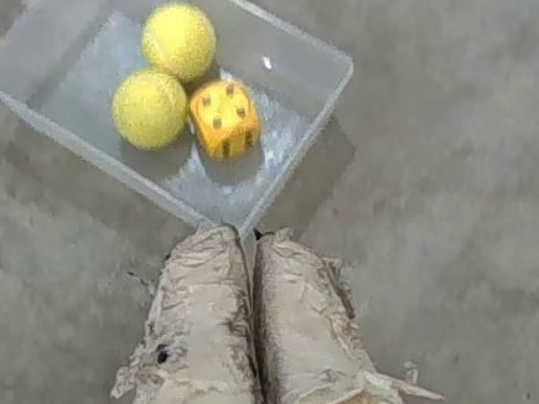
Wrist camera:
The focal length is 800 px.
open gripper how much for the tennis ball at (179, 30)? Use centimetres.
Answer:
Roughly 6.6 centimetres
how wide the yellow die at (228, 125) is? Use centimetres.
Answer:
Roughly 5.4 centimetres
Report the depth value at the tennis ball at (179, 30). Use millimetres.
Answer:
Roughly 683 millimetres
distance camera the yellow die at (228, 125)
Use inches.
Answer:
Roughly 26.3 inches
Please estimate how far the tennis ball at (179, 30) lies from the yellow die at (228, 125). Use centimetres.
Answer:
Roughly 9.7 centimetres
